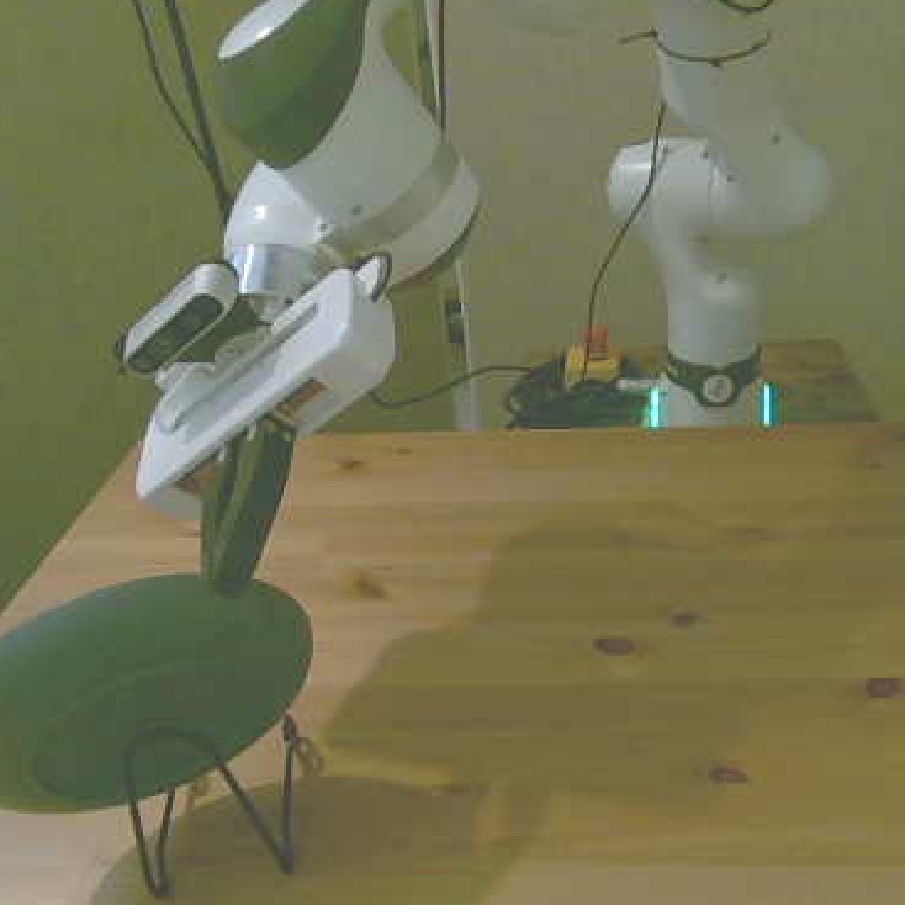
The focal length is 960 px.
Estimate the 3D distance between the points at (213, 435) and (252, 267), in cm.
10.7
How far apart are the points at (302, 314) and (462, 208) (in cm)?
12.9
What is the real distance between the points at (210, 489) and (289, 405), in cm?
6.3
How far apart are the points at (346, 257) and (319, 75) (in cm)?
12.2
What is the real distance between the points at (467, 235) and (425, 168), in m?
0.053
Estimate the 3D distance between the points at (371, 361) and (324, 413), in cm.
4.9
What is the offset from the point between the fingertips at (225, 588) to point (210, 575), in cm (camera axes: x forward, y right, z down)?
-0.8, -0.4, -0.7
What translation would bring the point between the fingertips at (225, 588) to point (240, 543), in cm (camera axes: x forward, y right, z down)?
0.5, 0.6, -2.2
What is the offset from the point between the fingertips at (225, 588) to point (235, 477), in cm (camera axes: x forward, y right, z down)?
2.6, -0.4, -5.7
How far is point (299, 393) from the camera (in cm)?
52.7
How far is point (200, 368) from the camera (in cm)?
58.5
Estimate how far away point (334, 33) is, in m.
0.514
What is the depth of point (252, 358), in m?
0.564
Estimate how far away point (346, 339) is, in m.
0.494
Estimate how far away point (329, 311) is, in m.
0.515
